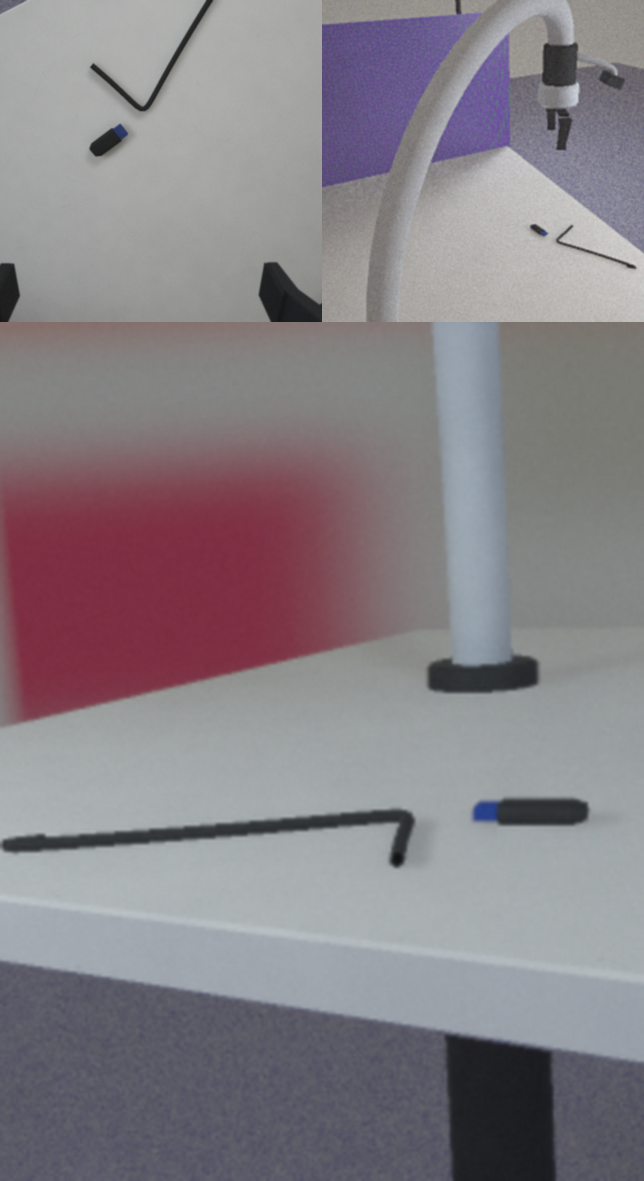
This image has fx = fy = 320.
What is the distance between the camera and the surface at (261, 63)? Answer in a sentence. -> I'd estimate 15.2 inches.
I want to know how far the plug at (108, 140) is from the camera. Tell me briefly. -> Close to 15.6 inches.
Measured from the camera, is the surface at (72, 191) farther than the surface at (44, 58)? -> yes
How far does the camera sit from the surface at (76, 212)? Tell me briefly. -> 17.3 inches.
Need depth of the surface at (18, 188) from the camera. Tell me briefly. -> Roughly 16.5 inches.
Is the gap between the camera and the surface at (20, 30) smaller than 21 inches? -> yes
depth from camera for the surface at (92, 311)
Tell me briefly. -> 20.0 inches from the camera.
